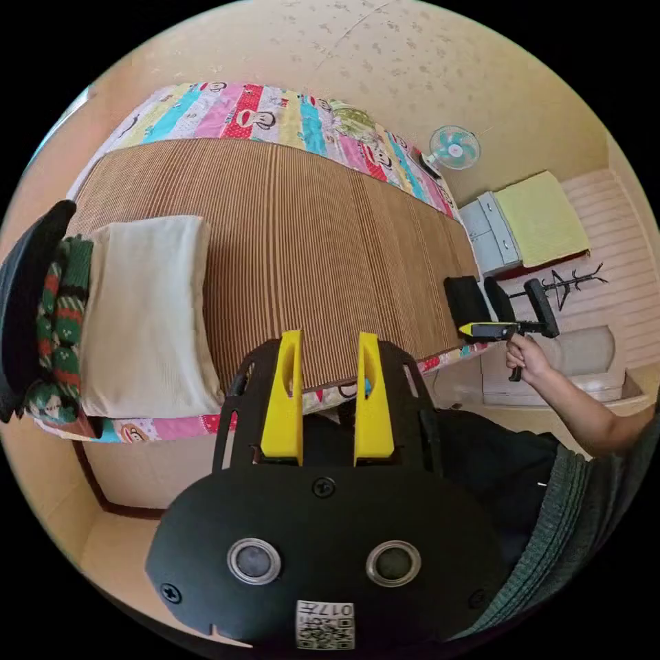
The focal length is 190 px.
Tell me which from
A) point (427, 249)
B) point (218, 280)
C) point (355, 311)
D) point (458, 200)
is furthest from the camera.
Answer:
point (458, 200)

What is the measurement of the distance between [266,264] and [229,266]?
10.1 cm

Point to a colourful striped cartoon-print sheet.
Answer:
(274, 114)

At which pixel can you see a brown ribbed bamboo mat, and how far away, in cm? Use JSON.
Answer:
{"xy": [309, 234], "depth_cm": 56.6}

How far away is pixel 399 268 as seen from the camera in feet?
2.399

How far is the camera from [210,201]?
1.390 ft

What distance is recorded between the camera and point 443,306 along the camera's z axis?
841 millimetres

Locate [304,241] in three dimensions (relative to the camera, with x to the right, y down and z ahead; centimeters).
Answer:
(-8.4, -29.0, 55.6)

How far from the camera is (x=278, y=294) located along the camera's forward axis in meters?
0.505

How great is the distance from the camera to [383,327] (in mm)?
652

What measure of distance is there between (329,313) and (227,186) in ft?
1.725

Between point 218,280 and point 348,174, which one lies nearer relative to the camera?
point 218,280

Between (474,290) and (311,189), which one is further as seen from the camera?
(474,290)

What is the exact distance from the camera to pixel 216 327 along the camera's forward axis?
1.387ft

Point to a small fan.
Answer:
(454, 146)

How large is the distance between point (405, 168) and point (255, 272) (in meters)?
1.210

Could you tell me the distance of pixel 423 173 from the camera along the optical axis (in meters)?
1.037

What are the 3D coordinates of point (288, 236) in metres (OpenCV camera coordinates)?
(-0.132, -0.299, 0.531)

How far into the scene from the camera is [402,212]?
80.6 centimetres

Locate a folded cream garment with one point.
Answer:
[148,309]

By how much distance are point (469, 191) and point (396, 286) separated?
2363 mm
